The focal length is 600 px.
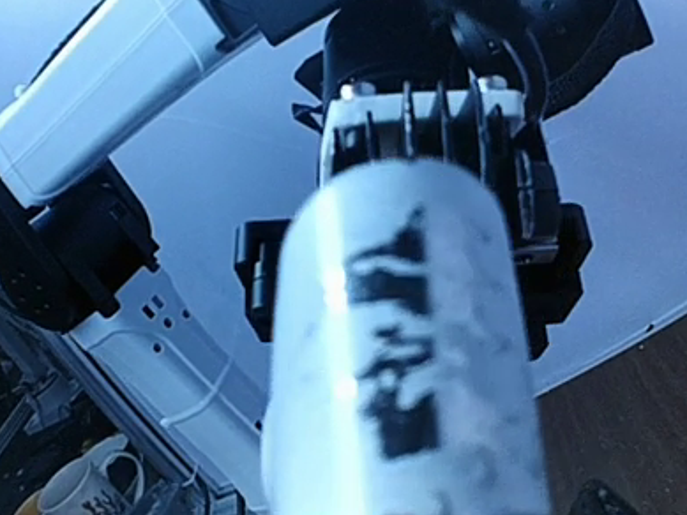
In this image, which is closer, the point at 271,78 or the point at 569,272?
the point at 569,272

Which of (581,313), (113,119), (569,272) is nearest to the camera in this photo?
(569,272)

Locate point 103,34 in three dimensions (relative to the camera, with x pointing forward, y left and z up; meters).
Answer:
(0.228, 0.103, 0.093)

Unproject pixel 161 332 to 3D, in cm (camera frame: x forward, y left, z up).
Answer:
(35.9, 11.2, -4.8)

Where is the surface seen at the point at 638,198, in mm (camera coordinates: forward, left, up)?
(543, -292, 54)

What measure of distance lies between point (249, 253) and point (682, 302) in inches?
22.94

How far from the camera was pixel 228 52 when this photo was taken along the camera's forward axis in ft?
0.704

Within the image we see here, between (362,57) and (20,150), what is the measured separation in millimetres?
196

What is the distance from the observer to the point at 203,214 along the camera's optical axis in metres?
0.566

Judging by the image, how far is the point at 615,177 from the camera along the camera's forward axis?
0.536 meters

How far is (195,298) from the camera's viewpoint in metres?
0.605

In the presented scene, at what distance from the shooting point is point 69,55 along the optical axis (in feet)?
0.796

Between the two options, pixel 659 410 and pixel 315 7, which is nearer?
pixel 315 7

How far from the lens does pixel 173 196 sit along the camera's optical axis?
0.561 m

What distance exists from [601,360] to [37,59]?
63.1 cm

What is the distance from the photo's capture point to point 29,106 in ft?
0.871

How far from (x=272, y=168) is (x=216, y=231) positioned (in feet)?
0.285

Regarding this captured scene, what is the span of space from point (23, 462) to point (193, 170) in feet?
10.910

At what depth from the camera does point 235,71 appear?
1.666ft

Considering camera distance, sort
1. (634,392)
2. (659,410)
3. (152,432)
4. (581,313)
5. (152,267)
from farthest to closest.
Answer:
(152,432) → (581,313) → (634,392) → (659,410) → (152,267)

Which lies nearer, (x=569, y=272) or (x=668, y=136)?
(x=569, y=272)

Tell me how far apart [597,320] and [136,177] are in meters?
0.494

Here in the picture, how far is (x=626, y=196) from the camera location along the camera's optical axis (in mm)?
543
